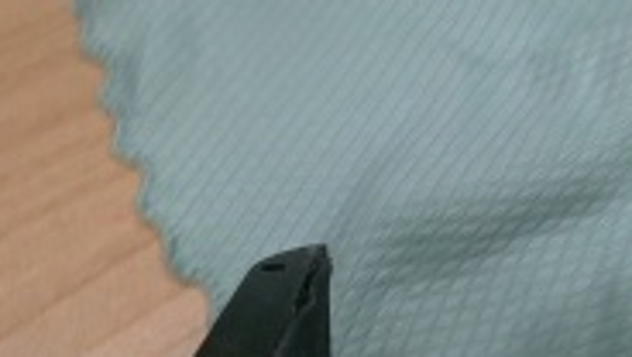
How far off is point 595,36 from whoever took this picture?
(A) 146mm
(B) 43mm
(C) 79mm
A
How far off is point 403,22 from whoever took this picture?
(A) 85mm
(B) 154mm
B
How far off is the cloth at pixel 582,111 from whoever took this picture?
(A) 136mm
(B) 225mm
A
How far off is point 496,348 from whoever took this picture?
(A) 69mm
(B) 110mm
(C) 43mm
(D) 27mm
B
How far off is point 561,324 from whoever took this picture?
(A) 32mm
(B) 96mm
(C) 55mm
B
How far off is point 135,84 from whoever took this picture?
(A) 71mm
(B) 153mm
B
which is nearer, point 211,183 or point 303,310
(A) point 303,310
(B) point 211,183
A
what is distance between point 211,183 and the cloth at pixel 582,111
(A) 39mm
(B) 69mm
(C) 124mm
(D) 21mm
B
